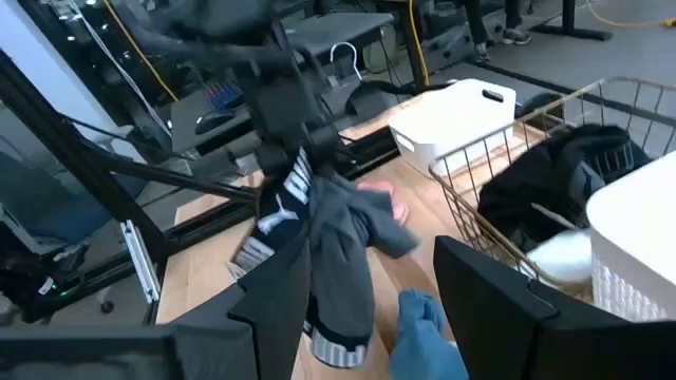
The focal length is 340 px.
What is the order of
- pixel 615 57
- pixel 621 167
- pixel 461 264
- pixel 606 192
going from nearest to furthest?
pixel 461 264
pixel 606 192
pixel 621 167
pixel 615 57

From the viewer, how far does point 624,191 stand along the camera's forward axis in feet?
0.59

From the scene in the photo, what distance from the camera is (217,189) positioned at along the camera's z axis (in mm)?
648

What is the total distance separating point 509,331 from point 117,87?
12.776 ft

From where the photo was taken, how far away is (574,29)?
112.50 inches

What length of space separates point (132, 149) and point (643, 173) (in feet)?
12.14

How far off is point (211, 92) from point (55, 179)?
62.59 inches

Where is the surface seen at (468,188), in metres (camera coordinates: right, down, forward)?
(0.198, -0.001, 0.550)

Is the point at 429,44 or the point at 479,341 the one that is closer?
the point at 479,341

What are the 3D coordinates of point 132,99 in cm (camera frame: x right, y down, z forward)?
(-200.9, -84.6, 321.5)

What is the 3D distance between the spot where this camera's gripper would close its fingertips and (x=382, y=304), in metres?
0.35

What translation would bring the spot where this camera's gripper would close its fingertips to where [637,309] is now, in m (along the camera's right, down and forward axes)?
(0.136, 0.042, 0.061)

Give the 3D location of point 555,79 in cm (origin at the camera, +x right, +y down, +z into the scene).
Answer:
(149.3, -77.9, 242.0)

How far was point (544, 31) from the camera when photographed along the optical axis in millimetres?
3148

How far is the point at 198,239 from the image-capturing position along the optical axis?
683mm

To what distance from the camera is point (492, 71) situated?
2.86 m

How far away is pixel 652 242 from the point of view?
0.15 metres

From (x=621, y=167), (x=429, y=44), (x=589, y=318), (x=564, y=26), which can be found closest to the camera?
(x=589, y=318)

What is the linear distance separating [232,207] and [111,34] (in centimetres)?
321.6

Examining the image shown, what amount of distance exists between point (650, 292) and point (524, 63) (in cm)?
311.3

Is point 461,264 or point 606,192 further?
point 606,192

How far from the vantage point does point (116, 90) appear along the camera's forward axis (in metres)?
3.18

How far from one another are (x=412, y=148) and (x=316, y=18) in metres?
1.16

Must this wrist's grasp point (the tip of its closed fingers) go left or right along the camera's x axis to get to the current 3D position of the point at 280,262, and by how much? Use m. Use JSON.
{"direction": "left", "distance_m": 0.027}

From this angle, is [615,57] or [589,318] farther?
[615,57]

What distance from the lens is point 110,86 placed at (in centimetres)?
315.6

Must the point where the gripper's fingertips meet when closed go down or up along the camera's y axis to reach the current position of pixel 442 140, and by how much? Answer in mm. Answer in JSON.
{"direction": "up", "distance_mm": 96}
